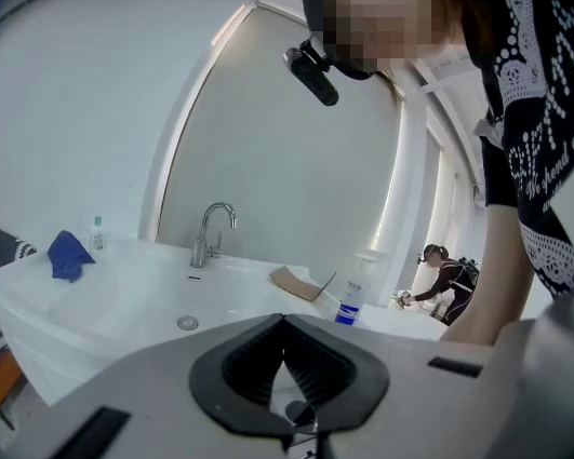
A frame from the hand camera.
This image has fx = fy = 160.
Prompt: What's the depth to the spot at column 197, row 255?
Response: 21 inches.

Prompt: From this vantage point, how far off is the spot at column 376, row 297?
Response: 48 inches.

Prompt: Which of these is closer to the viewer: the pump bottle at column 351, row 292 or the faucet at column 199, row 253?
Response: The pump bottle.

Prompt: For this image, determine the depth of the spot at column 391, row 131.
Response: 47 inches.

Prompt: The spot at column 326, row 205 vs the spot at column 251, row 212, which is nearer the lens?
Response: The spot at column 251, row 212.

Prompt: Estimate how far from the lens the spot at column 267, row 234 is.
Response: 35 inches.

